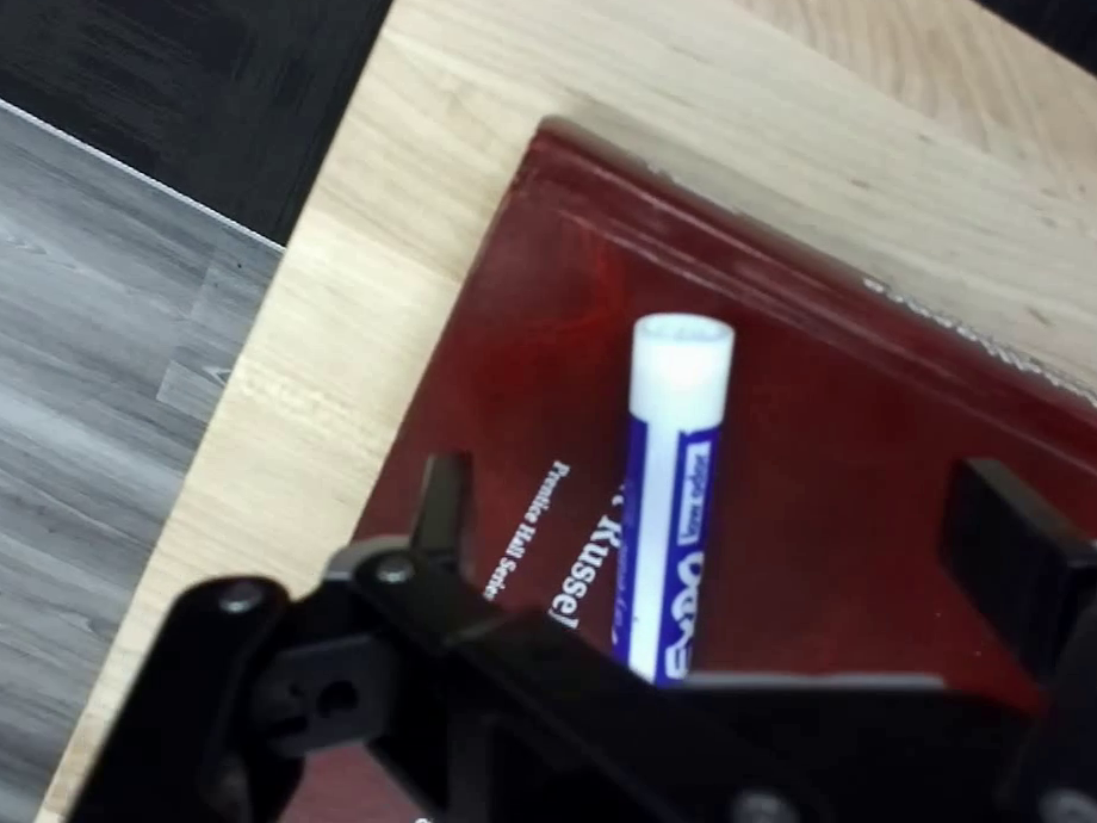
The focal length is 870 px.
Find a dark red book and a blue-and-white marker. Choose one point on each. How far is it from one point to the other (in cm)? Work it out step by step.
Dark red book: pixel (879, 391), depth: about 17.8 cm
Blue-and-white marker: pixel (682, 344), depth: about 16.4 cm
Gap in the image plane: about 4.3 cm
Depth gap = 17.8 - 16.4 = 1.4 cm
Total distance = sqrt(gap in the image plane^2 + depth gap^2) = sqrt(4.3^2 + 1.4^2) = 4.5 cm
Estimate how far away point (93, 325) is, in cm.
113.2
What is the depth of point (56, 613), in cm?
128.3
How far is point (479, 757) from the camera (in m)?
0.098
